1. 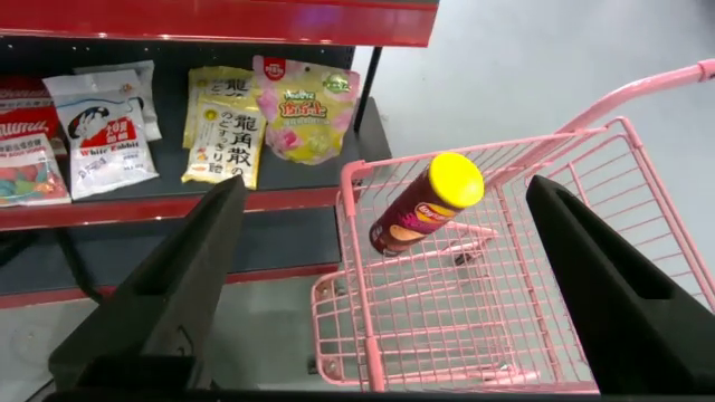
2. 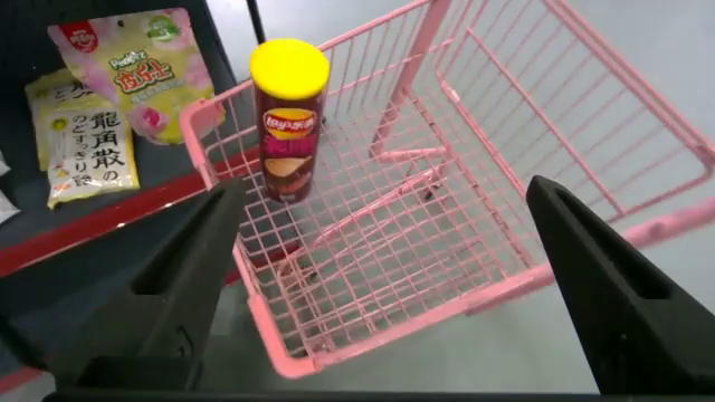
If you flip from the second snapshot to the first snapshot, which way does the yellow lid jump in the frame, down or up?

Down

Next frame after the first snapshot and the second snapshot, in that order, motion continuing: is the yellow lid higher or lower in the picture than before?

Higher

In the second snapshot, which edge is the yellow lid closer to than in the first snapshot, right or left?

Left

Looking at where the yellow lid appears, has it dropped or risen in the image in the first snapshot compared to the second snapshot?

Dropped

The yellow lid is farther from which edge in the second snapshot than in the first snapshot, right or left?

Right

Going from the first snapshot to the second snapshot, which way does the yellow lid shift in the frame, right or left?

Left

